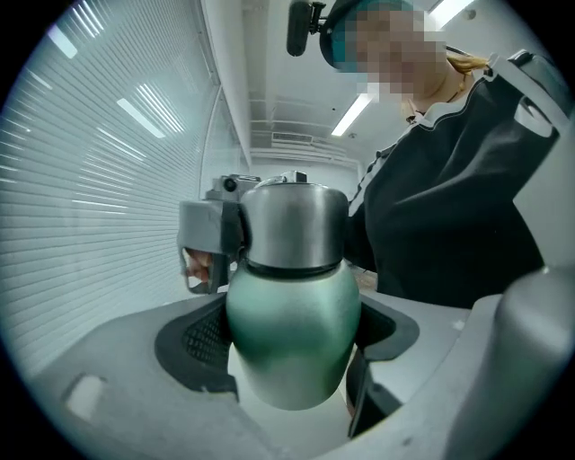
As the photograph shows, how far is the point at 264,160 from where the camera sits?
3.22 metres

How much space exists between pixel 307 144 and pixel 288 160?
75.4 centimetres

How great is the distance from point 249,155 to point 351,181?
2.98m

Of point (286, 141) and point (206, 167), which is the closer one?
point (206, 167)

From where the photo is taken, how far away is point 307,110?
2.22 meters

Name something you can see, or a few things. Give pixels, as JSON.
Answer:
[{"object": "green metal bottle", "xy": [292, 332]}]

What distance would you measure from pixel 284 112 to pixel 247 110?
800 millimetres

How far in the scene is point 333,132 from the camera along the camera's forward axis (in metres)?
2.17

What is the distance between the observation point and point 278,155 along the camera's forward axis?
9.672ft

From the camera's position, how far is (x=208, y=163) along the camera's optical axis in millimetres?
946

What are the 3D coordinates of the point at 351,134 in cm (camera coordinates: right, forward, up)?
(146.6, 263.3, 226.5)

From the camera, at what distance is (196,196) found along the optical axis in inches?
31.88

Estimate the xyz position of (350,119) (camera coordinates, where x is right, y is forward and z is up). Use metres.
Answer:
(1.026, 1.778, 1.847)

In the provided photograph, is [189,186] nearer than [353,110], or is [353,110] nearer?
[189,186]

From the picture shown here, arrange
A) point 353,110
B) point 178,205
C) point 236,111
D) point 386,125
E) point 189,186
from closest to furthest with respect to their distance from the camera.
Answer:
point 178,205 < point 189,186 < point 236,111 < point 353,110 < point 386,125

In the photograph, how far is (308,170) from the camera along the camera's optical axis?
348.8 centimetres

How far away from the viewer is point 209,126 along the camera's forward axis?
2.743ft

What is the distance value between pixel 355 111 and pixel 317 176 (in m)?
1.99
